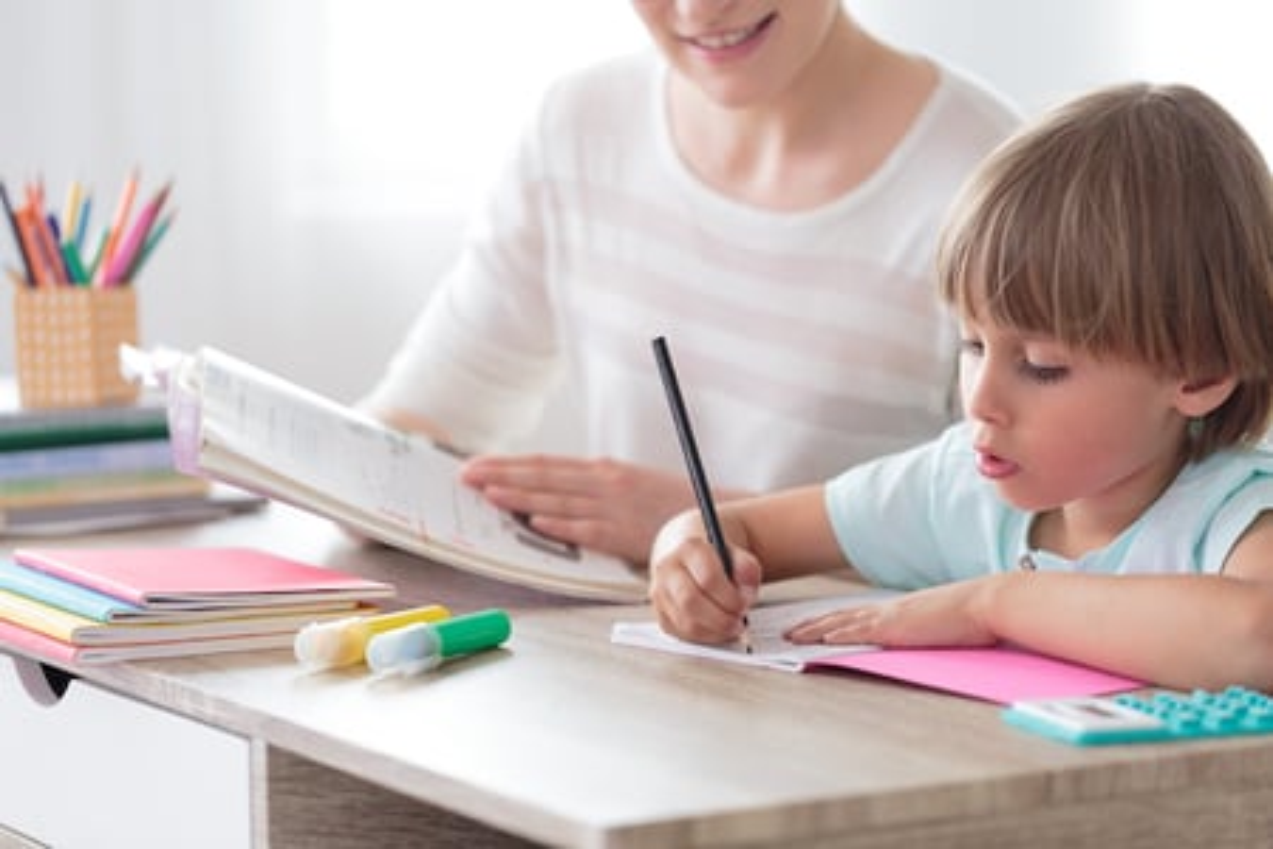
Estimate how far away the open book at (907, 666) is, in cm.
201.2
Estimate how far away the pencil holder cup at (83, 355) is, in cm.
270.6
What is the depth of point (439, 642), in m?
2.027
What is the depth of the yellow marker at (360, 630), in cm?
204.3
